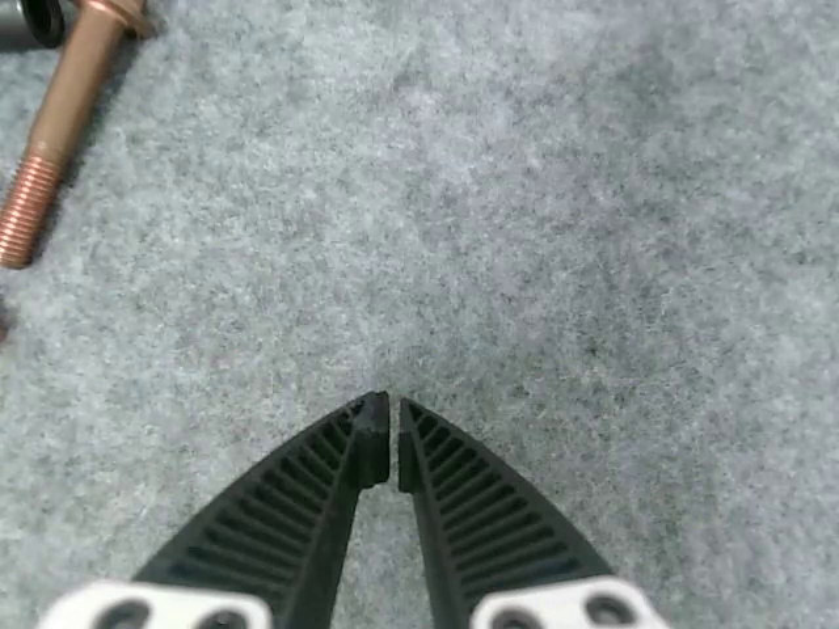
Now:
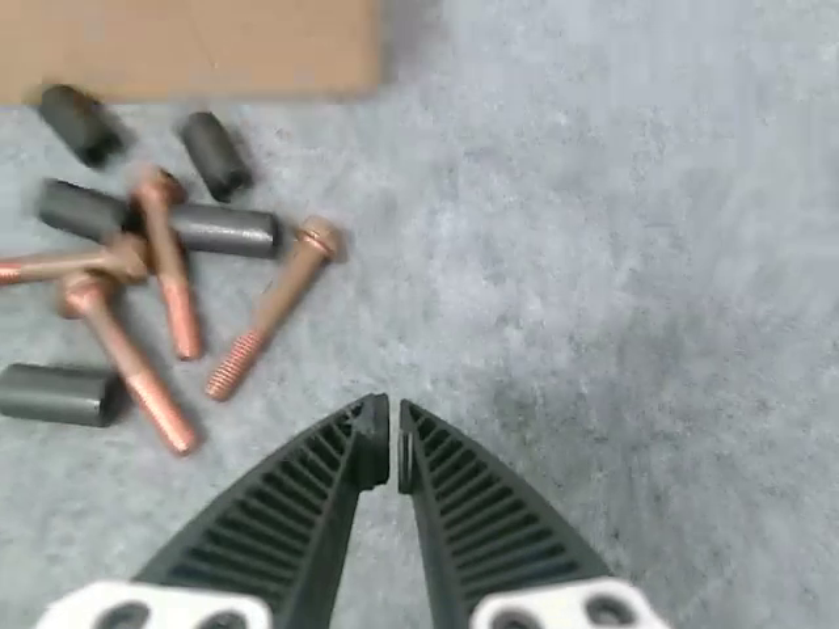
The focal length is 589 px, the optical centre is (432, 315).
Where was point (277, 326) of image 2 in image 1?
[81, 149]
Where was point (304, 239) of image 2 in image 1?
[85, 2]
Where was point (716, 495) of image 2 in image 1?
[720, 282]
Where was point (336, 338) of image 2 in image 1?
[171, 152]
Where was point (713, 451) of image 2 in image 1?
[714, 224]
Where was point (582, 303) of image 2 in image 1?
[520, 44]
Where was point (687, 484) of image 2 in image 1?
[681, 273]
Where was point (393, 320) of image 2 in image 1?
[250, 112]
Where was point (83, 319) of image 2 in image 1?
out of view
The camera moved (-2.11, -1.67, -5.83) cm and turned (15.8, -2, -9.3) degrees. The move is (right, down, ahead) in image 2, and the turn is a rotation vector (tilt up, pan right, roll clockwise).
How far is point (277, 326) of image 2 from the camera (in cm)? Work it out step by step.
Same point in image 1: (81, 149)
Lens distortion: small
Without the rotation = (81, 149) rotated by (-15.8, 2, 9.3) degrees = (141, 268)
Disparity in x = 141 − 277 = -136 px
Pixels from centre = 141 − 432 = -291 px
Depth = (focal length × move right − pixels from centre × move ahead) ÷ disparity = (589 × (-2.11) − (-291) × (-5.83)) ÷ (-136) = (-1242.79 − 1696.53) ÷ (-136) = -2939.32 ÷ (-136) = 21.6 cm
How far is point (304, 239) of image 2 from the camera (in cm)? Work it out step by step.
Same point in image 1: (85, 2)
Lens distortion: small
Without the rotation = (85, 2) rotated by (-15.8, 2, 9.3) degrees = (183, 148)
Disparity in x = 183 − 304 = -121 px
Pixels from centre = 183 − 432 = -249 px
Depth = (focal length × move right − pixels from centre × move ahead) ÷ disparity = (589 × (-2.11) − (-249) × (-5.83)) ÷ (-121) = (-1242.79 − 1451.67) ÷ (-121) = -2694.46 ÷ (-121) = 22.3 cm
